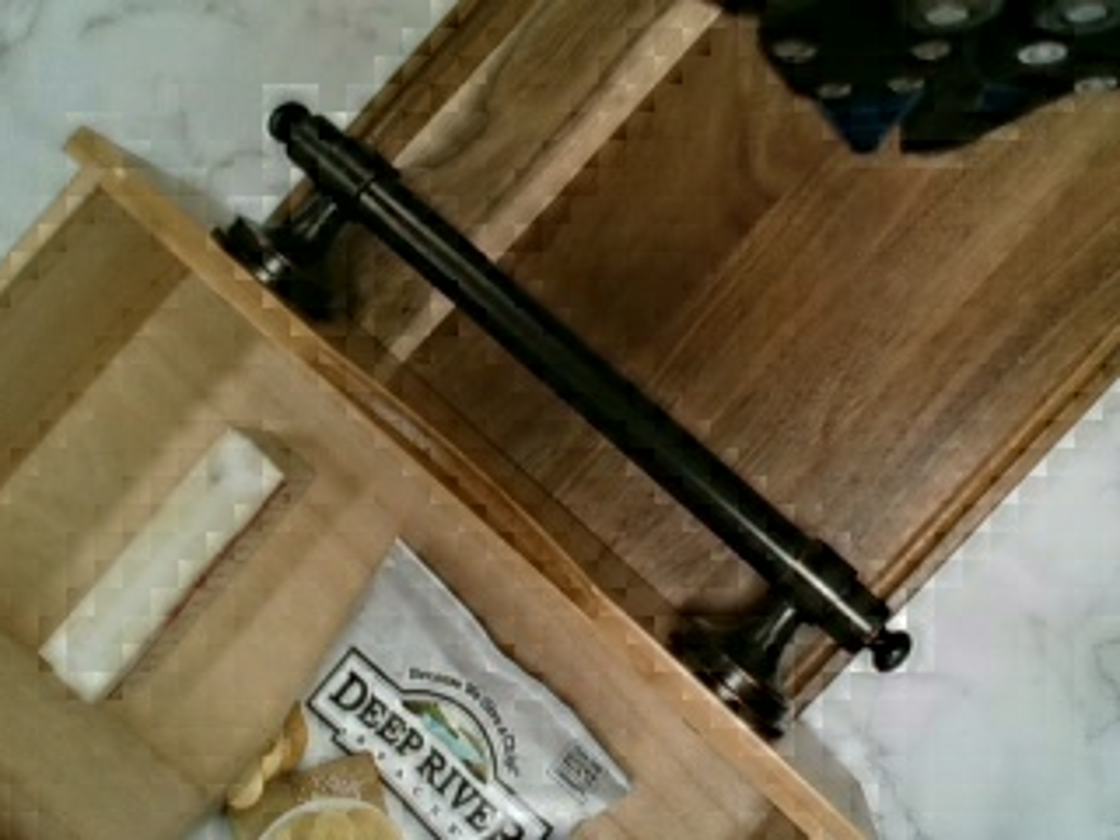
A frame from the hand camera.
Query: How wide is the butter, for grasping purposes? Answer in cm.
Result: 2.9 centimeters
Query: Guess the length of the butter. Answer in cm.
Result: 12.0 centimeters
Query: Now find how far the butter seen at (162,561) is from the dark cutting board seen at (908,330). Answer in cm.
Result: 30.7 centimeters
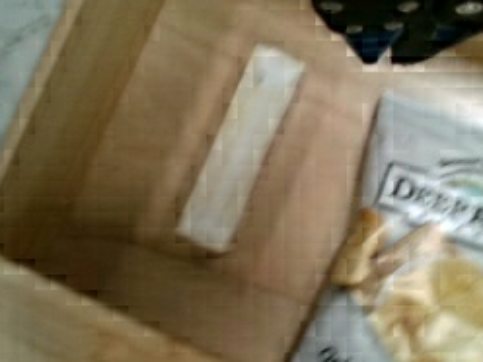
Query: Now find how far the butter seen at (240,146) is from the Deep River chip bag seen at (460,271). Answer in cm.
Result: 13.4 centimeters
